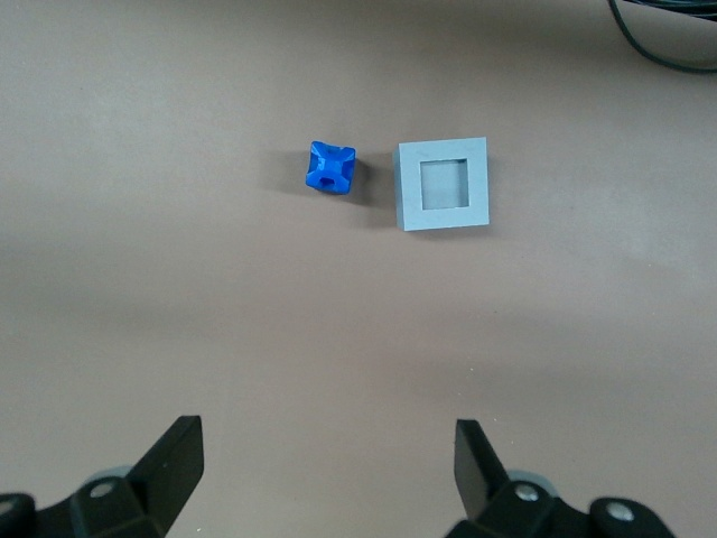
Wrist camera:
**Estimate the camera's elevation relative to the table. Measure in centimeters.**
53.0 centimetres

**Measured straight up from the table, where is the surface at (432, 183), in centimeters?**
6.6 centimetres

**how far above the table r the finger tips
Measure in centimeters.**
38.3 centimetres

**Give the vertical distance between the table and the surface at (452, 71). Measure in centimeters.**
0.0 centimetres

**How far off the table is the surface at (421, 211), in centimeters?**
7.4 centimetres

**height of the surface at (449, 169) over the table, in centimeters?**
6.6 centimetres

